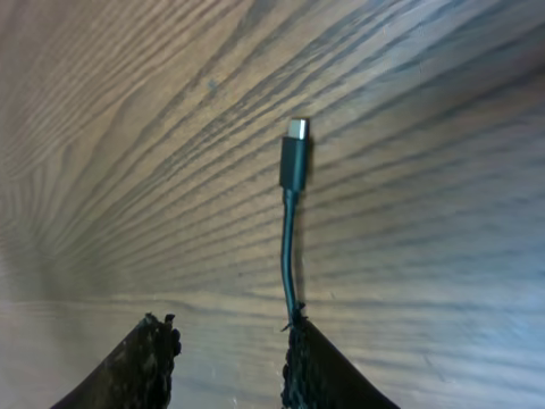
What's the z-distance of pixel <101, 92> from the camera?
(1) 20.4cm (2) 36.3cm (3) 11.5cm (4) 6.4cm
1
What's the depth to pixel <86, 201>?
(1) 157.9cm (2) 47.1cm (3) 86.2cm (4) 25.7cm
4
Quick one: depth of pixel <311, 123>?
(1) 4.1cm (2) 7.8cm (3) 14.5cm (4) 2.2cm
3
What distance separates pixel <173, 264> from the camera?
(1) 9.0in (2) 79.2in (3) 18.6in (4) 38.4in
1
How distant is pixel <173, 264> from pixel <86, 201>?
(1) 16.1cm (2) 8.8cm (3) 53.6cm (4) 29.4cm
2
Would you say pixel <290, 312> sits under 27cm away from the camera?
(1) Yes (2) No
1
